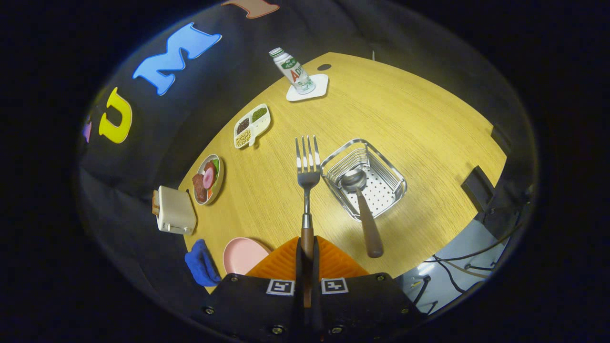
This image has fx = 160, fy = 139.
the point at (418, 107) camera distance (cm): 25.2
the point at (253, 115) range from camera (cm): 49.9
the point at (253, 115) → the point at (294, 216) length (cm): 43.7
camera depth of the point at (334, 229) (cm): 25.2
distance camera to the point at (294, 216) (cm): 29.5
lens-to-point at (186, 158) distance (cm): 62.7
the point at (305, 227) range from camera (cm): 12.8
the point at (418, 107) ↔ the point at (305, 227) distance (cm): 36.0
